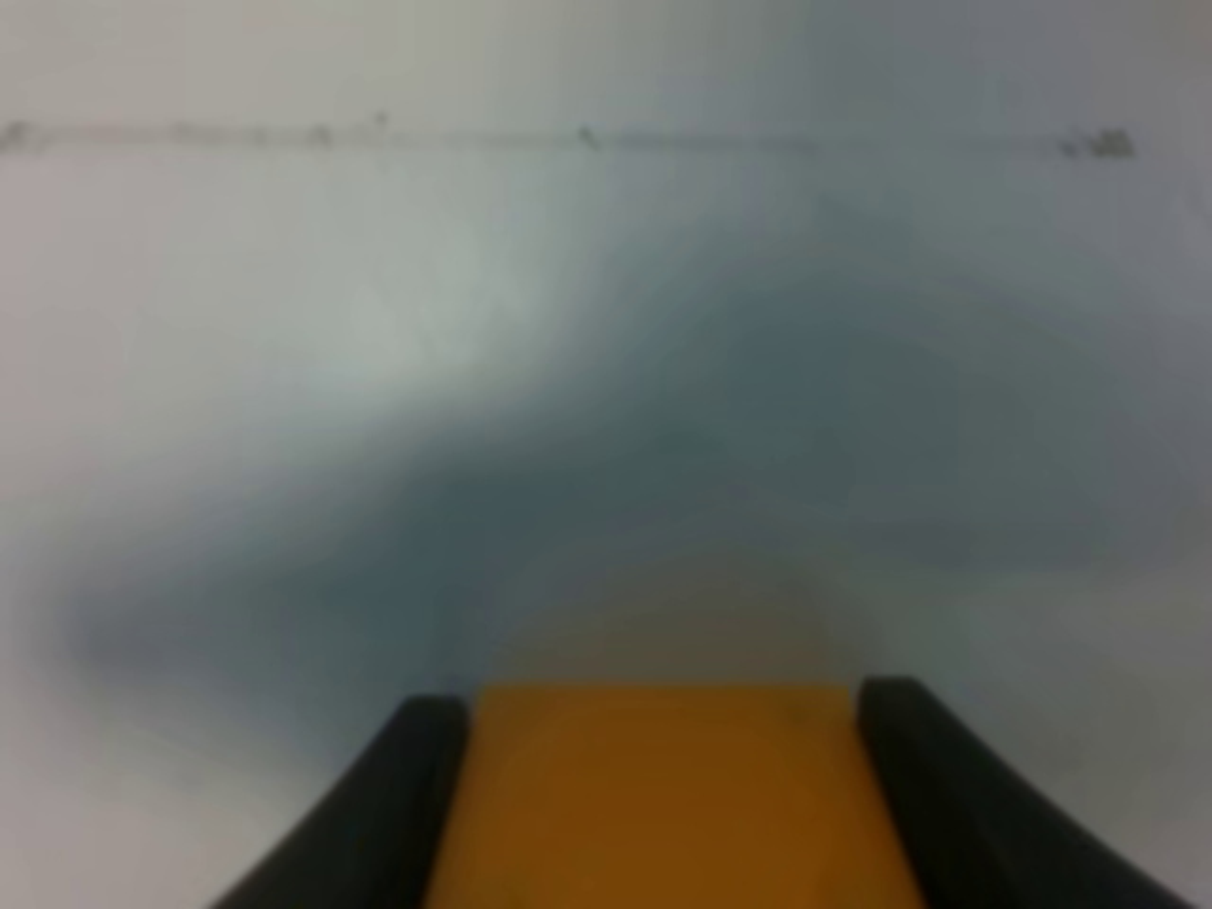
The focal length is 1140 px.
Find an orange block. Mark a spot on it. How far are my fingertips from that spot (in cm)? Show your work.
Where the fingertips would meet: at (646, 754), depth ≈ 12.0 cm
Orange block: at (603, 796), depth ≈ 10.2 cm
Ahead = object depth - fingertip depth = 10.2 - 12.0 = -1.8 cm
Right of the fingertips ≈ -0.5 cm
Down from the fingertips ≈ -0.1 cm
Straight-line distance = sqrt(ahead^2 + right^2 + down^2) = sqrt((-1.8)^2 + (-0.5)^2 + (-0.1)^2) = 1.9 cm
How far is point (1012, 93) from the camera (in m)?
0.109
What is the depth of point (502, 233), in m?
0.115
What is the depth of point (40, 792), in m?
0.134
